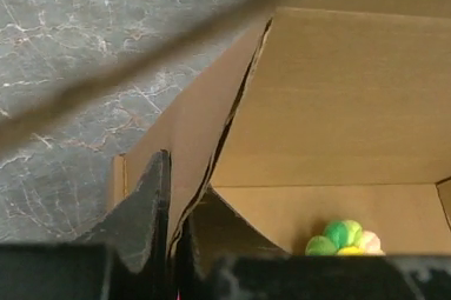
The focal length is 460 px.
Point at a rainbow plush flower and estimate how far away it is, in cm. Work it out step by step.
Pixel: (343, 239)
Endpoints: (312, 237), (377, 237)
Size in pixels = 377 - 312 = 65 px
Actual size: about 4.2 cm
Distance = focal length * actual size / size in pixels = 460 * 4.2 / 65 = 29.7 cm
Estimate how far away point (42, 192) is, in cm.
27.8
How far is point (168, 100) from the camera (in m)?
0.343
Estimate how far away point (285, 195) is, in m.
0.321
